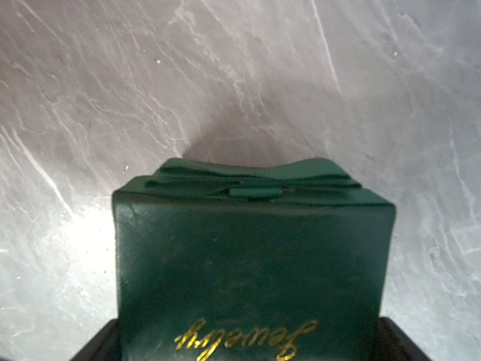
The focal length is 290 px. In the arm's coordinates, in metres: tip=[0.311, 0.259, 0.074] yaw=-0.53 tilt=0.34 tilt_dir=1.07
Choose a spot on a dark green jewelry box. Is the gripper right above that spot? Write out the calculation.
Dark green jewelry box: pixel (254, 251)
Going straight down, the gripper lands at: (251, 334)
Offset right in the picture ≈ 0.001 m
Offset up in the picture ≈ 0.028 m
Picture right, in the arm's axes = (cos(yaw), sin(yaw)) = (cos(-0.53), sin(-0.53)) = (0.863, -0.506)
Picture up, in the arm's axes = (-sin(yaw), cos(yaw)) = (0.506, 0.863)
Move = offset right * picture right + offset up * picture up = 0.001 * (0.863, -0.506) + 0.028 * (0.506, 0.863) = (0.015, 0.024) m
Goal = tip + move = (0.311, 0.259) + (0.015, 0.024) = (0.326, 0.283) m
Distance to move = sqrt(0.015^2 + 0.024^2) = 0.028 m
Lined up (within 0.02 m)? 0.028 >= 0.02, so no
